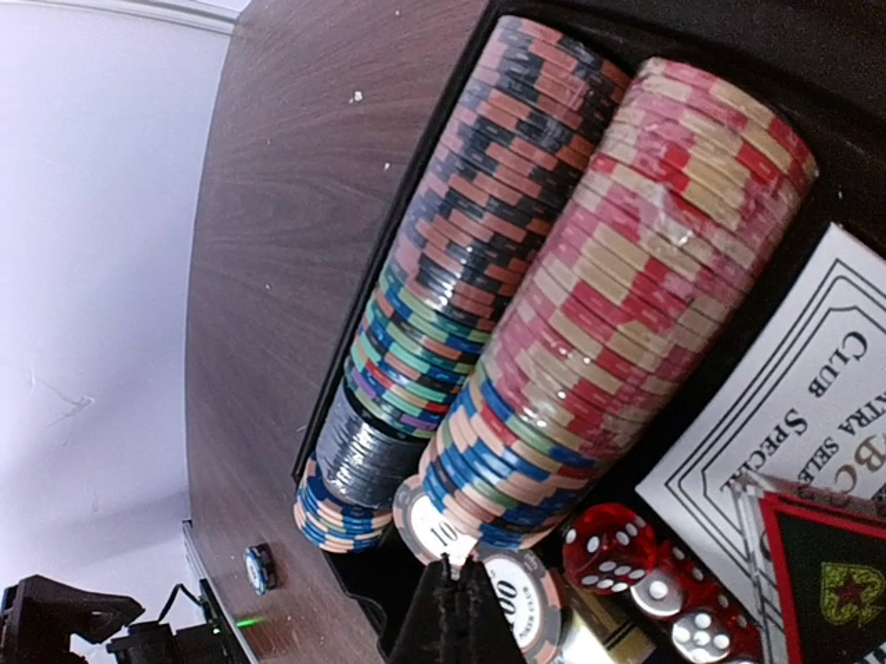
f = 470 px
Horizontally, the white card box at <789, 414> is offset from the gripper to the right.
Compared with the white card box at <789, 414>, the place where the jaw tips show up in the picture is lower.
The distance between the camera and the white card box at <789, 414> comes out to 6.5 cm.
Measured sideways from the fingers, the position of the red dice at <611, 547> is 3.2 cm to the right.
